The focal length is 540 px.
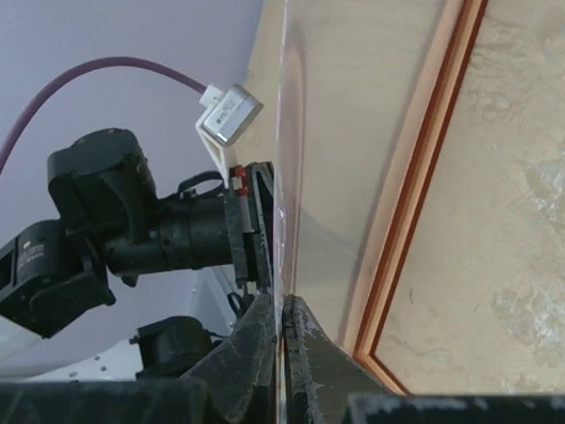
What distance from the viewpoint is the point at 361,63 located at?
46.6cm

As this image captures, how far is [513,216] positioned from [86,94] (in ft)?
1.804

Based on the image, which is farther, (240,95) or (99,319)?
(99,319)

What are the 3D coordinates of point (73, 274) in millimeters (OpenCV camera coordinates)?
(-158, 47, 404)

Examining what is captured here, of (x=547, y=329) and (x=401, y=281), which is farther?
(x=401, y=281)

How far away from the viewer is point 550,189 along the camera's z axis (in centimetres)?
31.0

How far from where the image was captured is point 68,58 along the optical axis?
2.151ft

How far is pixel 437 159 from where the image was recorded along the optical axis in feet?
1.293

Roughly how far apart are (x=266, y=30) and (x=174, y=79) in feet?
0.457

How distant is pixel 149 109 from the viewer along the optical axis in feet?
2.369

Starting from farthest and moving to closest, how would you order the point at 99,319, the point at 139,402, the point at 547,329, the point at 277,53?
the point at 99,319
the point at 277,53
the point at 547,329
the point at 139,402

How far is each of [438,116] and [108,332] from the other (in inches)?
26.22

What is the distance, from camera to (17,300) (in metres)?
0.400

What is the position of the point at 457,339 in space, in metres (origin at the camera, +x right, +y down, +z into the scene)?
(0.120, 0.088, 0.366)

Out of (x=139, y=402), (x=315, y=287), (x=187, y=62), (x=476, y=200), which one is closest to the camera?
(x=139, y=402)

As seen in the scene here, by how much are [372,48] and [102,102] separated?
0.393 meters

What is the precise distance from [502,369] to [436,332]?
0.061 metres

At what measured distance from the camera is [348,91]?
48.1 cm

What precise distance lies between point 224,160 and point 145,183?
0.060m

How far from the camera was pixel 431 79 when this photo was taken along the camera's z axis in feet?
1.299

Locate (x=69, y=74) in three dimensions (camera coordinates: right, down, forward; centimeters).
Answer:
(-26.1, -16.8, 65.7)

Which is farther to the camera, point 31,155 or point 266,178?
point 31,155

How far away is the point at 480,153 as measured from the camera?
35.9 centimetres
